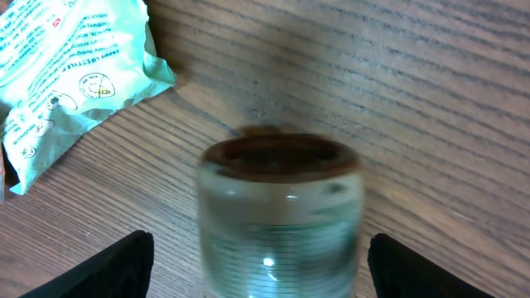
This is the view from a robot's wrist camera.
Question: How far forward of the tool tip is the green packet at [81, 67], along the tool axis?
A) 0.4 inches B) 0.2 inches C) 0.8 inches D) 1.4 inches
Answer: D

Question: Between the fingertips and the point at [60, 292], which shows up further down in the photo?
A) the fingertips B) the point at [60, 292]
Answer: B

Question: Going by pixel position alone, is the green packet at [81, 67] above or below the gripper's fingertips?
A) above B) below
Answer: A

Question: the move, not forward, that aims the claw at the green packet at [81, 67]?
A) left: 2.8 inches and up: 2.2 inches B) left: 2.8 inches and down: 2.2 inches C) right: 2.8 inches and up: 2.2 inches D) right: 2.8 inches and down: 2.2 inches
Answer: A

